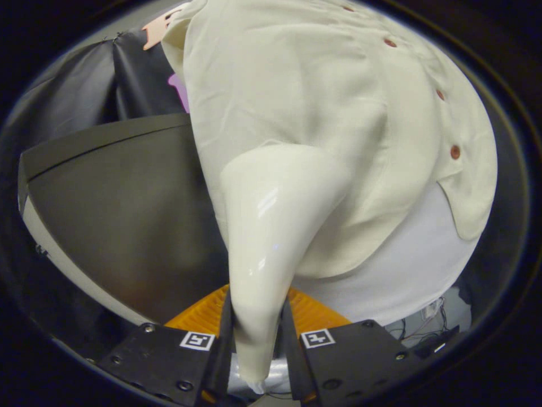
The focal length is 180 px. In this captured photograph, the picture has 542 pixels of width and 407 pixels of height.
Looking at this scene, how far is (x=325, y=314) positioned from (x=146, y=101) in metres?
0.761

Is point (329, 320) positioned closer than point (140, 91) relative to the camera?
Yes

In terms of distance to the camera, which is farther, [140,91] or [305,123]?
[140,91]

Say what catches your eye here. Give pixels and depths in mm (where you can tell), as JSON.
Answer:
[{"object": "glossy cream garment steamer", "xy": [270, 226]}, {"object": "hanging cream shirt", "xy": [301, 102], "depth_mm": 136}]

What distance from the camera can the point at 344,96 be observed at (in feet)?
0.420

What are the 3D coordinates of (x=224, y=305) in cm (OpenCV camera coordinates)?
(-2.9, 7.6, 10.0)

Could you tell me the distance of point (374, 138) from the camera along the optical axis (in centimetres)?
14.2

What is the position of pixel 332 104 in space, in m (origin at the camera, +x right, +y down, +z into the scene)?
(0.055, -0.100, 0.135)

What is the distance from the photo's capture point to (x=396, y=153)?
0.468 feet

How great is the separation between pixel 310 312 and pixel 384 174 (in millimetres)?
148

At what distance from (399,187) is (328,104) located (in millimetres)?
109

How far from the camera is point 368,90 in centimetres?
11.9

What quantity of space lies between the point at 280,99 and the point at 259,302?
0.591 ft

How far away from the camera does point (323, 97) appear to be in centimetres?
13.2

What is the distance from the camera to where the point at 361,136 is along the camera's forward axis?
141 mm

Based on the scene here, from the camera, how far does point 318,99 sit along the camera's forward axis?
133mm

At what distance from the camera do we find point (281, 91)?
0.137 metres

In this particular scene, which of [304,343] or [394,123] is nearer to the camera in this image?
[304,343]
